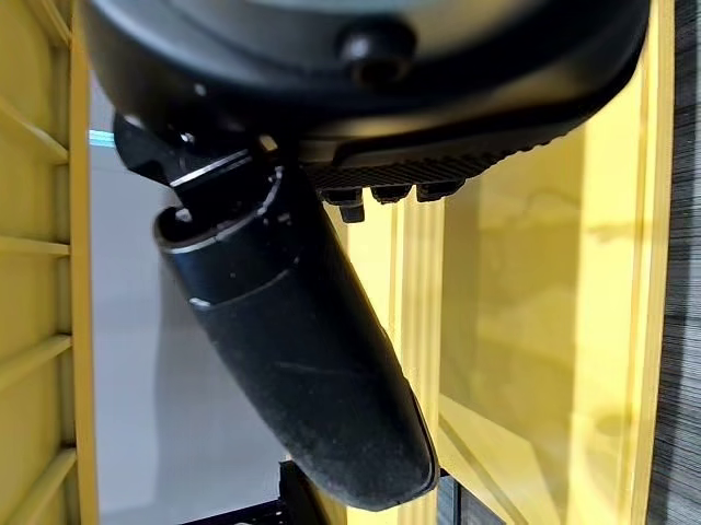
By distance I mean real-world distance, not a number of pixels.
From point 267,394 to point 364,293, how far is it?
0.092 ft

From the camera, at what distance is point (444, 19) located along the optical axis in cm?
4.2

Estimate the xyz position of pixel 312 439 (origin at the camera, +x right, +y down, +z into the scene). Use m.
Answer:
(-0.008, 0.035, 0.070)

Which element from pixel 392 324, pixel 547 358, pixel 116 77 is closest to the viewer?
pixel 116 77

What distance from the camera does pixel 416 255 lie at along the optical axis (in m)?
0.291

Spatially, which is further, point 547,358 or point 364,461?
point 547,358

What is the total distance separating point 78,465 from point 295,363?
612mm

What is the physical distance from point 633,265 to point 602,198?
0.097 meters

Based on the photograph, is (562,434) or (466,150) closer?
(466,150)

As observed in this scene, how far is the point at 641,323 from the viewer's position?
1.354 feet

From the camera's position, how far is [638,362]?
41.6 cm

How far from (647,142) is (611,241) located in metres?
0.125

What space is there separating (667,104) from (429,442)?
0.544 metres

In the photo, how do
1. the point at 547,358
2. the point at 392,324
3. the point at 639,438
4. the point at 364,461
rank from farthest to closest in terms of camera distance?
the point at 547,358, the point at 639,438, the point at 392,324, the point at 364,461

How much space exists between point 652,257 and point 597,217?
82 mm

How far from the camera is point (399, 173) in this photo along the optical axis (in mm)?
80

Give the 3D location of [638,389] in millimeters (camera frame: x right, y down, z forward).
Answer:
(365, 148, 415)

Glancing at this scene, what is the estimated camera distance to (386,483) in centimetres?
7.8

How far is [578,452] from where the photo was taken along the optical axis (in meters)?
0.480

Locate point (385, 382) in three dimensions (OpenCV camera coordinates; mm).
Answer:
(7, 23, 69)

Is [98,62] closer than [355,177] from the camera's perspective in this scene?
Yes

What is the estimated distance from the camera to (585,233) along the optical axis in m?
0.464

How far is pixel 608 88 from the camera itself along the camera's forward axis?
0.190 ft
